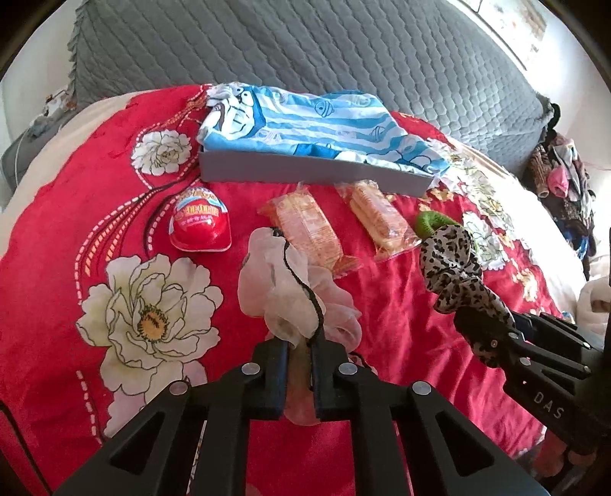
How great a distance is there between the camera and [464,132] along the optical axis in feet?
2.204

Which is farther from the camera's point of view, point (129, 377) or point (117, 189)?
point (117, 189)

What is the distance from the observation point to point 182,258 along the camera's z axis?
0.181 metres

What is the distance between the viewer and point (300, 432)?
0.394 feet

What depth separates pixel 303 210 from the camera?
0.200 metres

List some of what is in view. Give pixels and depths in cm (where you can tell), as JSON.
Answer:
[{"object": "pale pink sheer scrunchie", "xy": [283, 290], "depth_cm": 9.3}, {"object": "red floral blanket", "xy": [76, 235]}, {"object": "red egg-shaped toy", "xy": [201, 224], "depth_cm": 16.9}, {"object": "grey quilted pillow", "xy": [306, 50]}, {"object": "grey box", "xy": [306, 174], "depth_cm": 25.0}, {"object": "blue striped cloth", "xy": [306, 122], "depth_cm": 35.5}]

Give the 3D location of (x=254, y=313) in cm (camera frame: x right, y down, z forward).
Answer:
(-2.0, 2.2, 9.4)

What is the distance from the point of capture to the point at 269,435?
117 millimetres

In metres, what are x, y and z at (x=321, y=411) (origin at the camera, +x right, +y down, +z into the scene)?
(0.006, 0.047, 0.063)

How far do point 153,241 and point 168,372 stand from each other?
0.375ft

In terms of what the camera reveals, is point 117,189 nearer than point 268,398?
No

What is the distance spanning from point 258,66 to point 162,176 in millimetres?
462

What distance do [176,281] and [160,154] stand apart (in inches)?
7.34

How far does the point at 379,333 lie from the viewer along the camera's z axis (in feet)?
0.552

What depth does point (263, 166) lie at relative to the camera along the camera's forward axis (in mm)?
232

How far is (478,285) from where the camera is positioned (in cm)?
11.6

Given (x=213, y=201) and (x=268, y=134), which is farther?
(x=268, y=134)

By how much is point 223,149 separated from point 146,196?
0.092m
